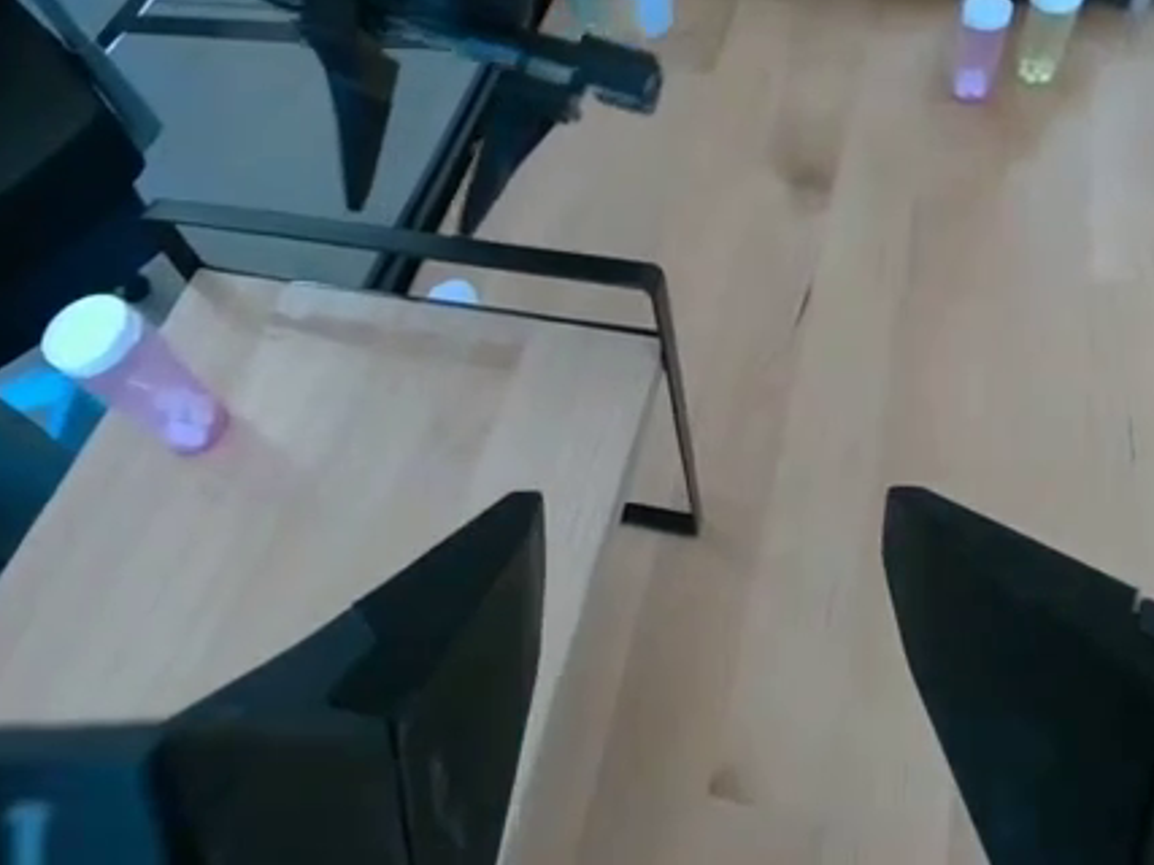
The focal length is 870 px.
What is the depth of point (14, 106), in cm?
100.6
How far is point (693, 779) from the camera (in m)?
0.359
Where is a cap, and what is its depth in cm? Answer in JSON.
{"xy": [985, 9], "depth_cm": 49.9}
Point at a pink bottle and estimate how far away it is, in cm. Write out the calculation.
Position in the image: (109, 352)
Endpoints: (60, 314), (223, 430)
Span in pixels = sqrt((223 - 60)^2 + (430 - 314)^2) = 200 px
Real span: about 6.5 cm
Depth = focal length * real span / span in pixels = 870 * 6.5 / 200 = 28.3 cm
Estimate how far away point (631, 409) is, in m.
0.291
